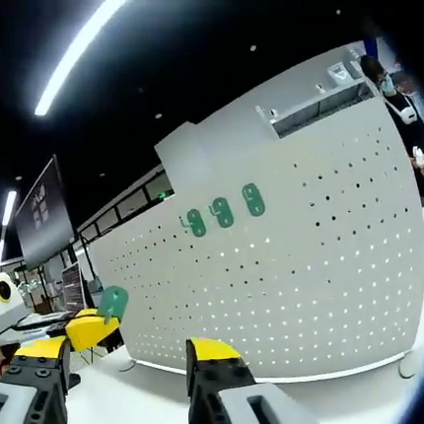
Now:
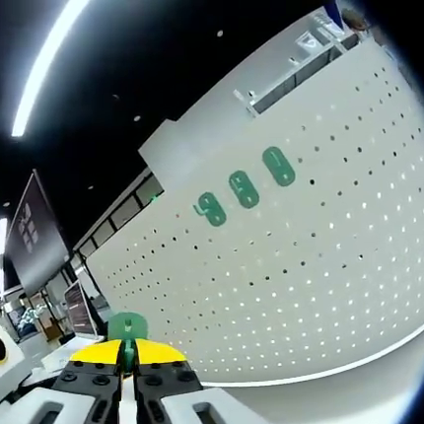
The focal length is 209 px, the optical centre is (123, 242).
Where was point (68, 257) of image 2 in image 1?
[73, 239]
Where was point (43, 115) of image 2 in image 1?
[68, 99]
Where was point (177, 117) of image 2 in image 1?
[198, 121]
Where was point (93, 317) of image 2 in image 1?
[86, 298]
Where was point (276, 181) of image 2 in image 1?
[249, 211]
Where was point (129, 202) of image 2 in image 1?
[137, 195]
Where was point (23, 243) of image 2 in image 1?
[32, 219]
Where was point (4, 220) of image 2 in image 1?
[13, 193]
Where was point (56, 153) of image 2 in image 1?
[74, 136]
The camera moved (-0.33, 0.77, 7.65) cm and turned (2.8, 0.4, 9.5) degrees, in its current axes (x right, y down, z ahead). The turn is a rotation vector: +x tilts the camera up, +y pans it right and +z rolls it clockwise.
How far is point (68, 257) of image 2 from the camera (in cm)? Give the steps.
Same point in image 1: (73, 239)
Lens distortion: small
Without the rotation = (73, 239) rotated by (-2.8, -0.4, -9.5) degrees = (72, 258)
Parallax in x = 72 - 68 = 4 px, too small to triangulate
Estimated depth: about 64.2 cm
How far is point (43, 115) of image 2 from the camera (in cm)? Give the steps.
Same point in image 1: (68, 99)
Lens distortion: too large to triangulate
Estimated depth: about 178.5 cm
